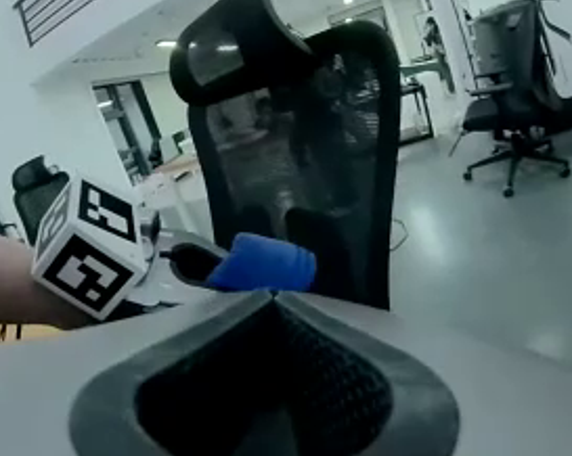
[request] The spot at column 516, row 306 or the spot at column 225, row 107: which one is nearer the camera?
[reply] the spot at column 225, row 107
[request] Tell me the distance between the camera and the spot at column 319, row 15. Report lengths in centimeters.
[reply] about 523 cm
[request] Is the separation between the spot at column 154, row 266 and the camera under 10 cm? Write 1 for yes and 0 for no.
[reply] 0
[request] Could you figure out which of the spot at column 501, row 183 and the spot at column 120, row 5 is farther away?
[reply] the spot at column 120, row 5
[request] Taking depth into account, what's the distance between the spot at column 319, row 15 and the spot at column 120, row 5 in centimeters?
[reply] about 395 cm
[request] What's the depth to the spot at column 447, row 19 in centimeters?
[reply] about 221 cm
[request] Please give distance of the spot at column 225, row 107 from the spot at column 501, row 183. Report lengths in centimeters.
[reply] about 193 cm
